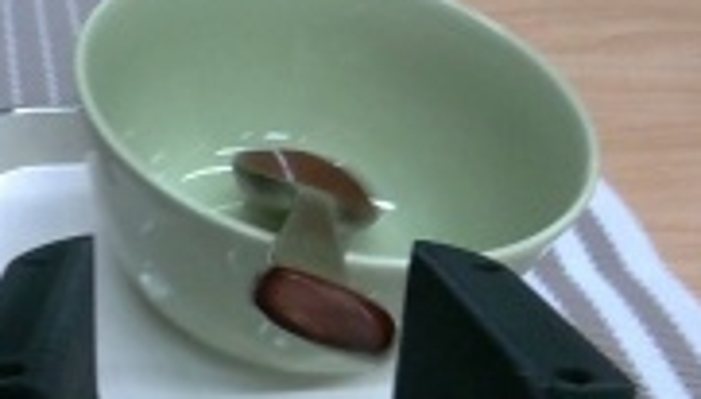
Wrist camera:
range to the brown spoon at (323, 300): 14.6 cm
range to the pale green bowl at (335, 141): 25.4 cm
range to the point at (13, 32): 30.3 cm
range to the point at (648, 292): 28.4 cm
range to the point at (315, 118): 25.3 cm
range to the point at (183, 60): 23.0 cm
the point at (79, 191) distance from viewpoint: 24.3 cm
